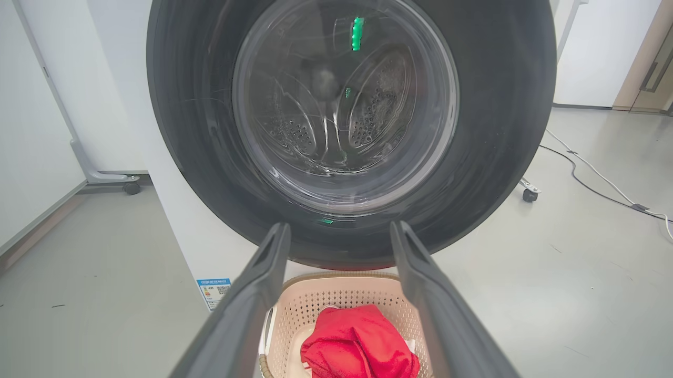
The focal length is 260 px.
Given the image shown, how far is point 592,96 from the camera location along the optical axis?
2.375 metres

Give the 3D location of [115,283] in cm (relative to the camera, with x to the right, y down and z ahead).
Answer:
(-53.7, 23.6, 59.9)

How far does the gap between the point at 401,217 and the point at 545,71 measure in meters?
0.237

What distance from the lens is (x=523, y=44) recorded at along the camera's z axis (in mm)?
252

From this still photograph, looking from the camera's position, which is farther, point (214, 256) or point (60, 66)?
point (60, 66)

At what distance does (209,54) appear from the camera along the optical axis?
0.930 ft

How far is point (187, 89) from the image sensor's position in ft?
0.936

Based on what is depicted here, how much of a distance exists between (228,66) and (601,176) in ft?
5.416

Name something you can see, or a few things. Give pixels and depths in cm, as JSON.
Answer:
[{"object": "door", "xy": [499, 104], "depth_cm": 29.8}]

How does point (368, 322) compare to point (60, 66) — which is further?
point (60, 66)

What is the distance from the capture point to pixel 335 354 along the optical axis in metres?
0.386

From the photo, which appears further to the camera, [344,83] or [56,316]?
[56,316]

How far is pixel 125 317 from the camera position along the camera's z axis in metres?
0.527

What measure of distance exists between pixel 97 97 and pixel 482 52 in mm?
1028

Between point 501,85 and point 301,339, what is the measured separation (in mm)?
513

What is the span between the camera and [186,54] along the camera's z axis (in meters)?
0.271

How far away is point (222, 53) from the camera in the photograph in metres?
0.291

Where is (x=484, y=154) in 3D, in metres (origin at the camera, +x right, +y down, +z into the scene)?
(0.188, -0.041, 0.326)
